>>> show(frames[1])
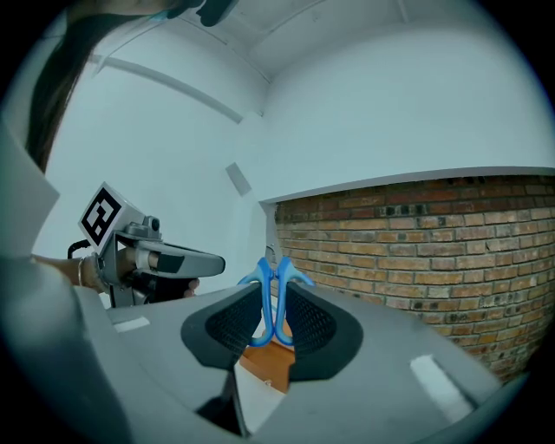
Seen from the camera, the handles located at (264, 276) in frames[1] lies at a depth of 4.6 inches.
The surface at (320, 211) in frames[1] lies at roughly 29.1 inches from the camera.
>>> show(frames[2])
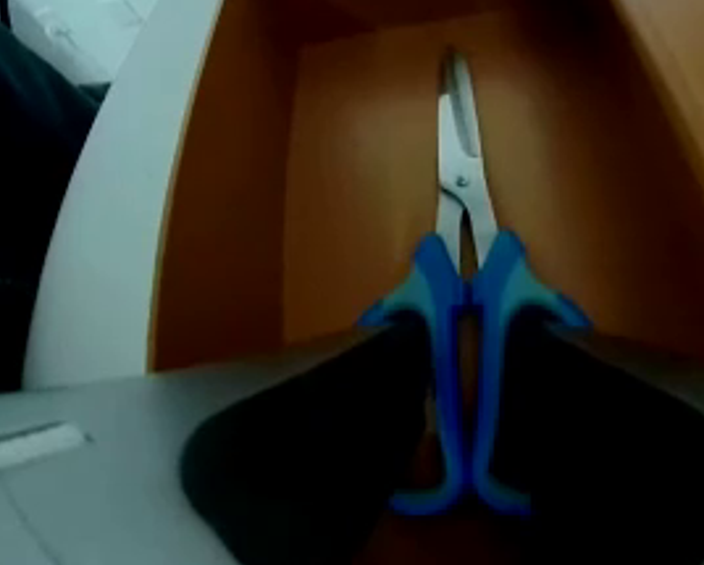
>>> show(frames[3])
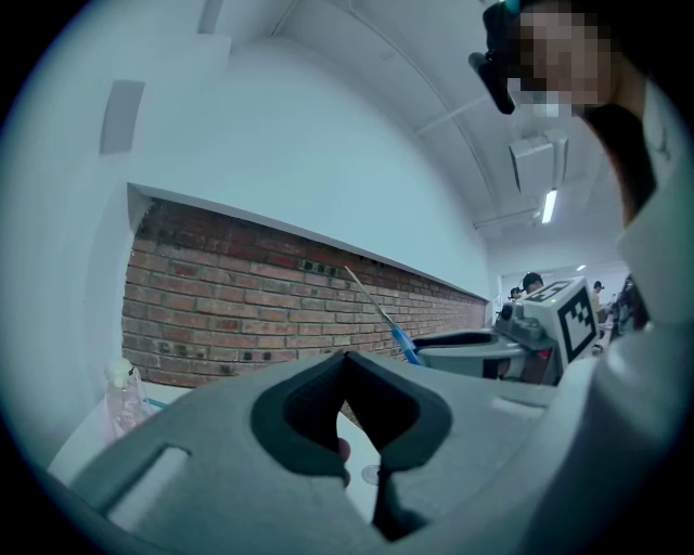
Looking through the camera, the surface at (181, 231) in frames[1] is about 26.0 inches away.
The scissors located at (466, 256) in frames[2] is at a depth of 4.8 inches.
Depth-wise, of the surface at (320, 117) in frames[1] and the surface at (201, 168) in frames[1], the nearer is the surface at (320, 117) in frames[1].
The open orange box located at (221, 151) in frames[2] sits 4.4 inches from the camera.
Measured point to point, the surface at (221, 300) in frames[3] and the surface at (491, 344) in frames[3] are 28.8 inches apart.
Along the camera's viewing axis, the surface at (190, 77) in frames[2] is 7.0 inches out.
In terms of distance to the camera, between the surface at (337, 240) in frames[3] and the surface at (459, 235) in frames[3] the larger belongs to the surface at (459, 235) in frames[3].
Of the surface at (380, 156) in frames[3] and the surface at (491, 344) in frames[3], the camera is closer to the surface at (491, 344) in frames[3].
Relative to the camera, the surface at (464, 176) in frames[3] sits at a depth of 83.2 inches.
